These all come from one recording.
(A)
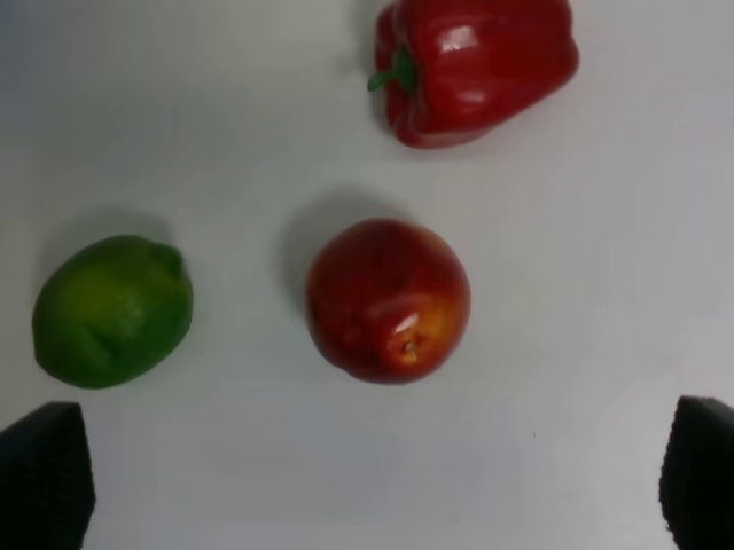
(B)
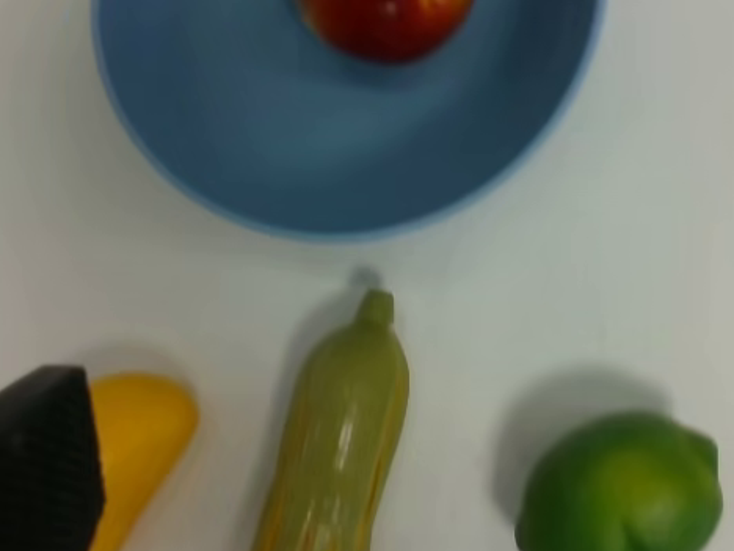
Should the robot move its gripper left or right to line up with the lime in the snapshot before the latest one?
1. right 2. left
2
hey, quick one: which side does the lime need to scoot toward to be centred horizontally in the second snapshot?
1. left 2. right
1
